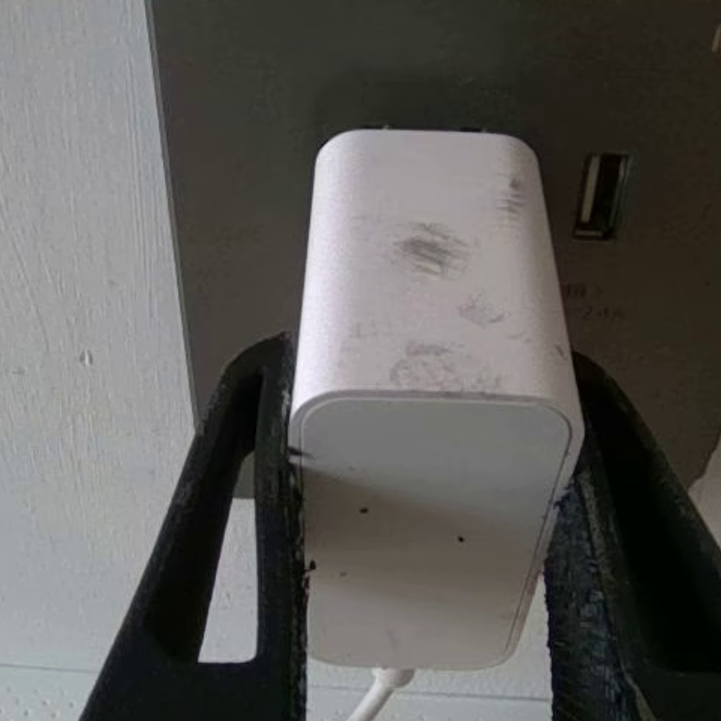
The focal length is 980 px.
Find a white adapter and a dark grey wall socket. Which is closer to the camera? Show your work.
White adapter: at (438, 403), depth ≈ 9.9 cm
Dark grey wall socket: at (658, 74), depth ≈ 12.3 cm
Depths: 9.9 < 12.3
Closer to the camera: white adapter
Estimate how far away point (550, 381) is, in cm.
10.0
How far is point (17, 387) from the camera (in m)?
0.18
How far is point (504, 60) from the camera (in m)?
0.12
